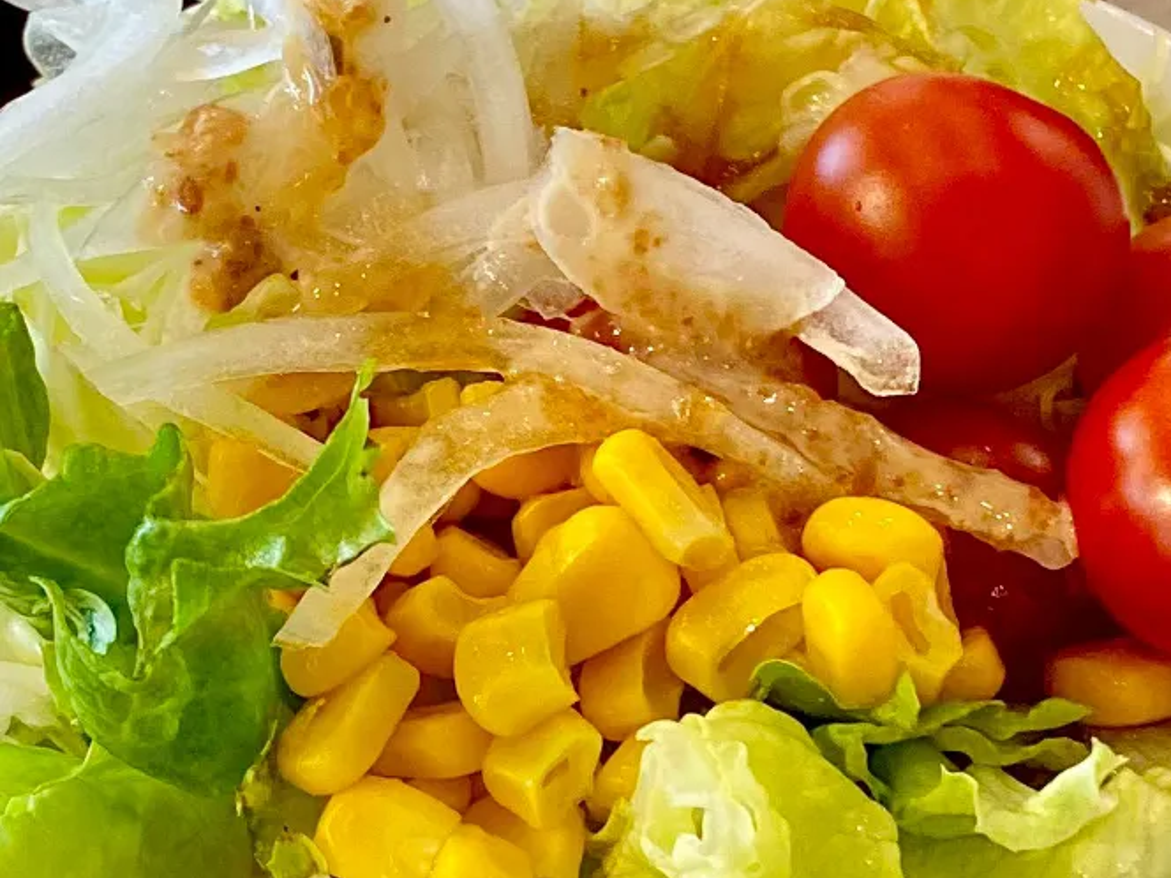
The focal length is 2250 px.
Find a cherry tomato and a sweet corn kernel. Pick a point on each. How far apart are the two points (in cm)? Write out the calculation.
Cherry tomato: pixel (965, 223), depth ≈ 18.1 cm
Sweet corn kernel: pixel (600, 579), depth ≈ 16.4 cm
Difference in the image plane ≈ 4.1 cm
Depth difference = 18.1 - 16.4 = 1.7 cm
Total distance = √(difference in the image plane² + depth difference²) = √(4.1² + 1.7²) = 4.4 cm
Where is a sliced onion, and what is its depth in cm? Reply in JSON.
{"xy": [669, 245], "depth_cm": 18.0}
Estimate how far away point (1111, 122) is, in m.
0.215
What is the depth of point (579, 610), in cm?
16.5
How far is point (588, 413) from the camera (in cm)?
17.3
